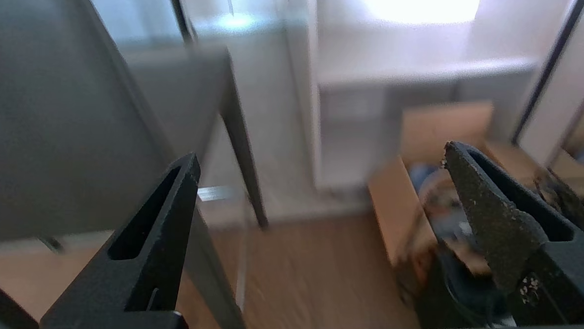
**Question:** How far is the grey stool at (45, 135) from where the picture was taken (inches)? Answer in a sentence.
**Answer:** Along the camera's viewing axis, the grey stool at (45, 135) is 10.0 inches out.

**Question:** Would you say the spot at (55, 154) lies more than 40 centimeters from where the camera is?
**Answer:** no

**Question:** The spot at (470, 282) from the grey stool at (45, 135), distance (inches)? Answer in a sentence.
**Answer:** The distance of the spot at (470, 282) from the grey stool at (45, 135) is about 24.0 inches.

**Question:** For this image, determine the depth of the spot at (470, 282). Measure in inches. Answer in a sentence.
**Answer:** The spot at (470, 282) is at a depth of 20.8 inches.

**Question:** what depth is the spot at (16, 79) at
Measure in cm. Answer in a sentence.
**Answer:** The spot at (16, 79) lies at roughly 22.2 centimeters from the camera.

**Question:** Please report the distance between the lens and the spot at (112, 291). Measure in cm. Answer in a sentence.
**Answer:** In this image, the depth of the spot at (112, 291) is roughly 6.4 centimeters.

